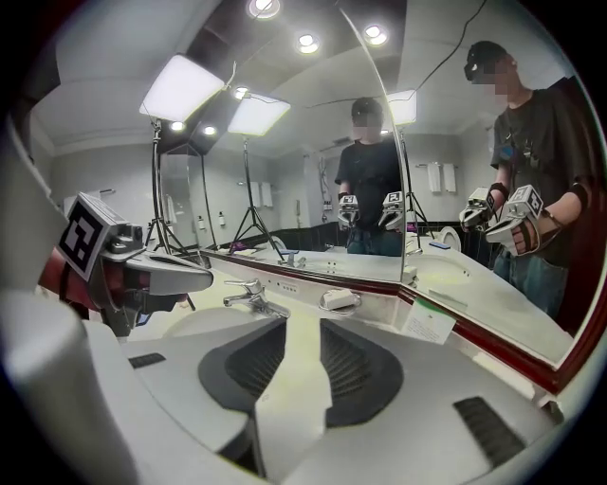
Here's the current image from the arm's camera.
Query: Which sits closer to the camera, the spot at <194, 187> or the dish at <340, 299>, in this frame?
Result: the dish at <340, 299>
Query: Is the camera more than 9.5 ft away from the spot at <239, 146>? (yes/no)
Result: no
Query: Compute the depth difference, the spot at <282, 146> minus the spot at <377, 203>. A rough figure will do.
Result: 4 ft
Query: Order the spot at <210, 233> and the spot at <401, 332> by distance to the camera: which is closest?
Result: the spot at <401, 332>
